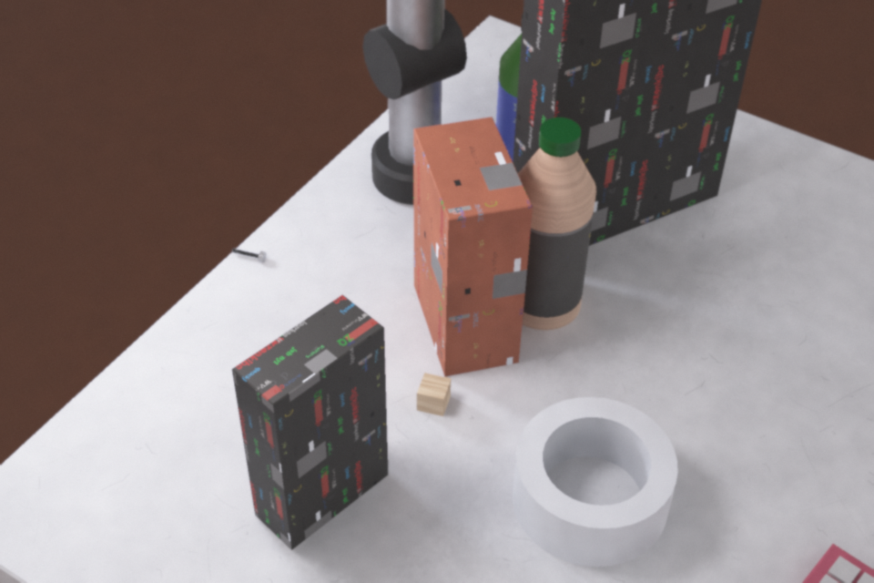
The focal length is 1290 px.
distant one of the block at (433,394), the spot at pixel (759,108):
The spot at pixel (759,108)
the bottle at (557,226) camera range:
96.9 cm
the spot at pixel (568,268) depth (from camera):
100.6 cm
the box at (314,419) distance from viewpoint:
83.3 cm
the spot at pixel (717,172) depth value:
114.3 cm
depth at the spot at pixel (748,109):
266.7 cm
est. distance the bottle at (557,226) to the block at (433,394):
15.7 cm
